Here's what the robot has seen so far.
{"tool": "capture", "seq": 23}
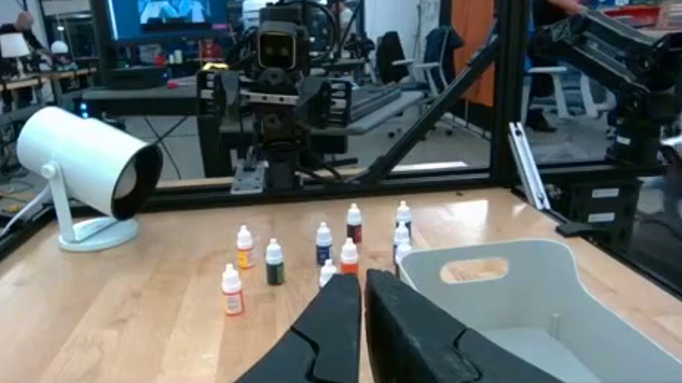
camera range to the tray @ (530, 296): 40.4 cm.
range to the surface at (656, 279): 46.8 cm.
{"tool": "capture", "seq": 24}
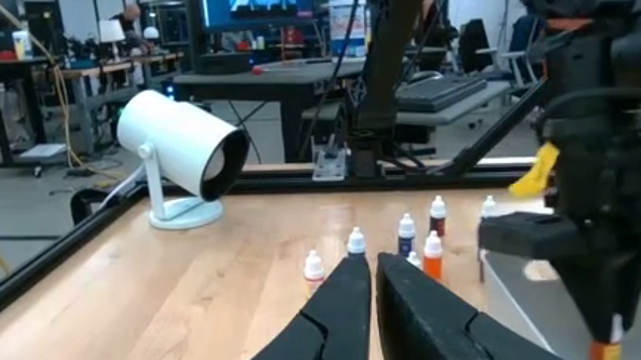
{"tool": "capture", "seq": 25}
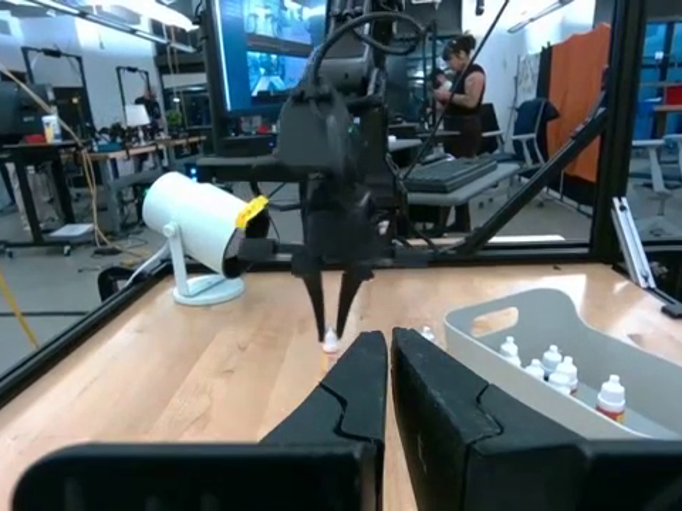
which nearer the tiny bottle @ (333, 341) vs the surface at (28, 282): The tiny bottle @ (333, 341).
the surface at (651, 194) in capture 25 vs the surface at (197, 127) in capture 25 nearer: The surface at (651, 194) in capture 25.
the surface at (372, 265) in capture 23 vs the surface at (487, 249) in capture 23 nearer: The surface at (487, 249) in capture 23.
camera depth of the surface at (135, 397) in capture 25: 43.3 cm.
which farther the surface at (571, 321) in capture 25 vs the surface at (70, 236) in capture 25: The surface at (70, 236) in capture 25.
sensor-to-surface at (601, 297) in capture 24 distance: 28.8 cm.
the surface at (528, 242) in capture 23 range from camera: 39.5 cm.
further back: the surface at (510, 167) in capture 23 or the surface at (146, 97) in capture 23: The surface at (146, 97) in capture 23.
